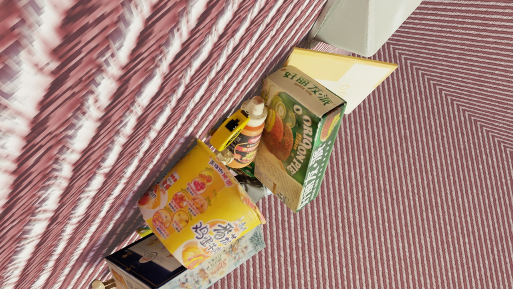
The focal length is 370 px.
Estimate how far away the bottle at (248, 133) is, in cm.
57.6
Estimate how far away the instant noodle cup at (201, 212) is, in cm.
46.4
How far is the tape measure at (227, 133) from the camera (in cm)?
51.5
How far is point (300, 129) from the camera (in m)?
0.571
